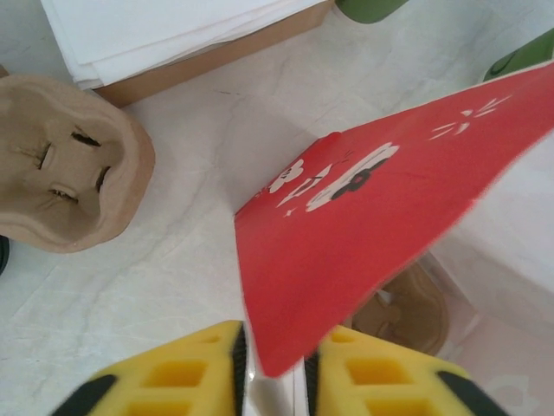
camera to the brown pulp cup carrier at (78, 158) distance pls
Give it in mm.
approx. 254mm
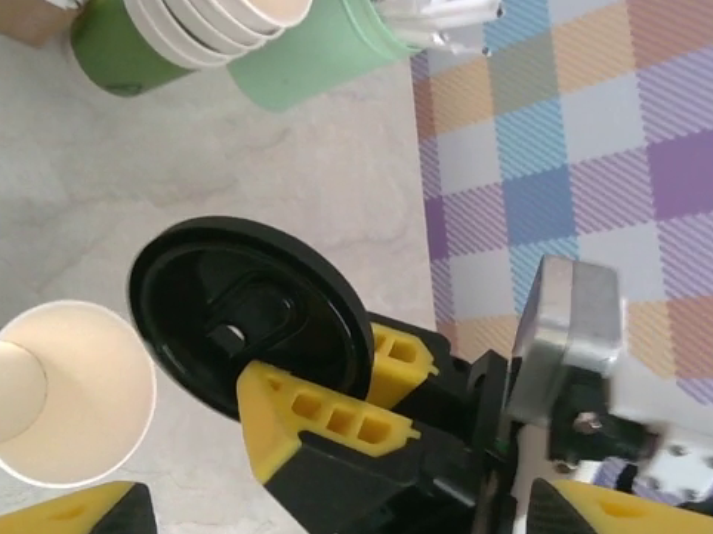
camera to the green cup at (342, 39) distance pls
Give it in mm.
approx. 455mm
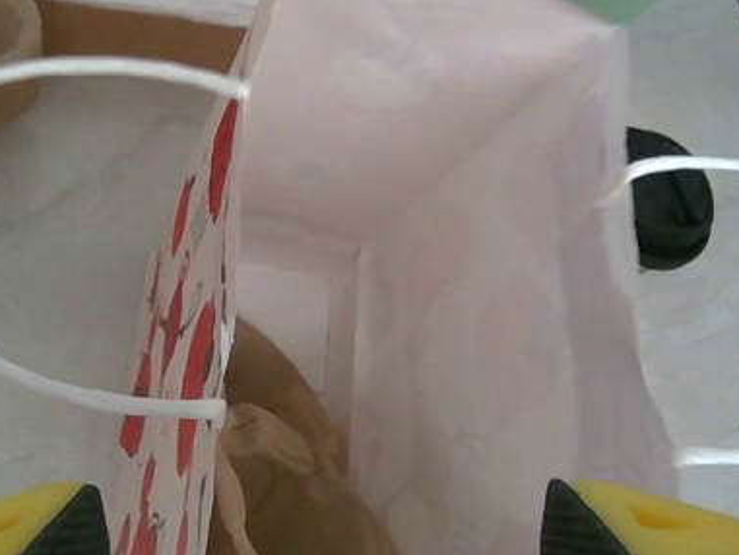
camera to the paper bag at (431, 132) distance pls
Give it in mm.
approx. 315mm
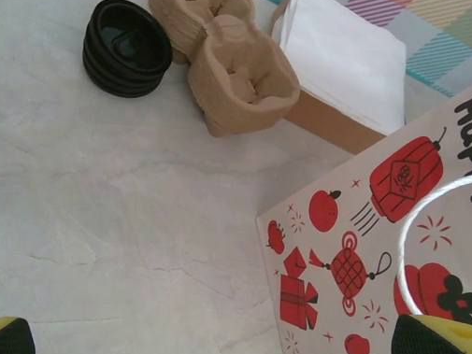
camera to the brown box at (311, 114) distance pls
Give it in mm.
approx. 483mm
